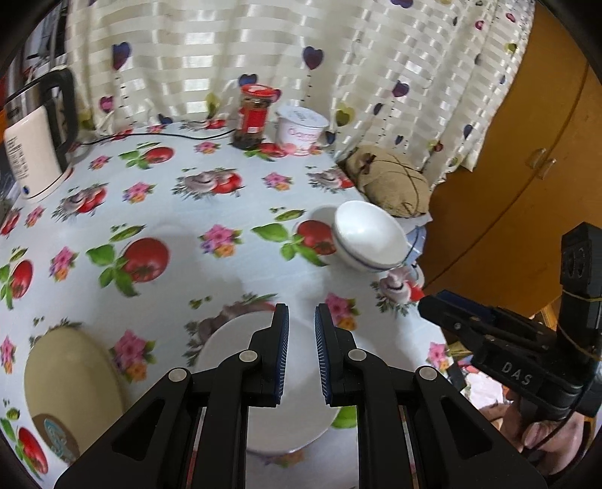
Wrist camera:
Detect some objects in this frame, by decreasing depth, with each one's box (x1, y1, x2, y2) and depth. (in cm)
brown cloth bag: [344, 146, 431, 218]; 60.7 cm
glass jar: [232, 84, 277, 150]; 35.1 cm
white bowl: [332, 200, 410, 272]; 34.5 cm
white plate: [197, 311, 338, 455]; 13.9 cm

